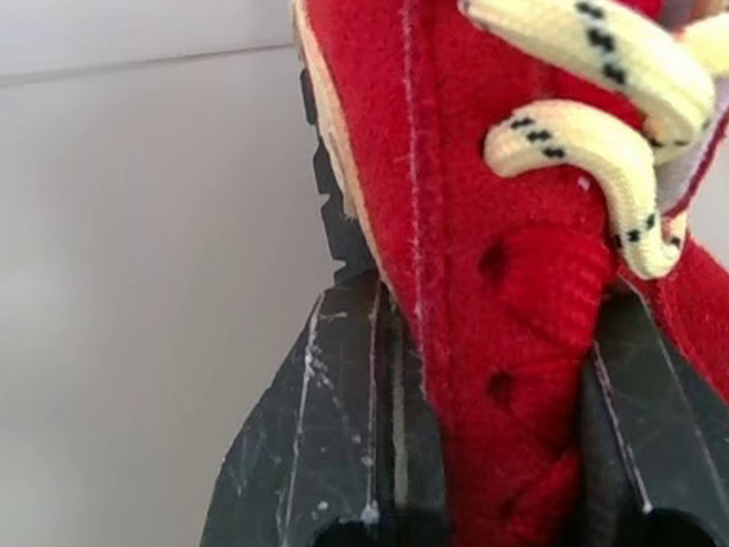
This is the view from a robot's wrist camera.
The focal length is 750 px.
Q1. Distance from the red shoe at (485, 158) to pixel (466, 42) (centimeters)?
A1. About 1.0 cm apart.

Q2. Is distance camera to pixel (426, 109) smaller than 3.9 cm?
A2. No.

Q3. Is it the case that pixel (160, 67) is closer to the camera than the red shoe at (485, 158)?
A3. No.

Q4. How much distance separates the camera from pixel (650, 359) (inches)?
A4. The depth is 2.6 in.

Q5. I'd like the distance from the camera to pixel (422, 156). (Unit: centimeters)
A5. Roughly 6.6 cm.

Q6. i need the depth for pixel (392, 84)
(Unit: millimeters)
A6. I'd say 67 mm.

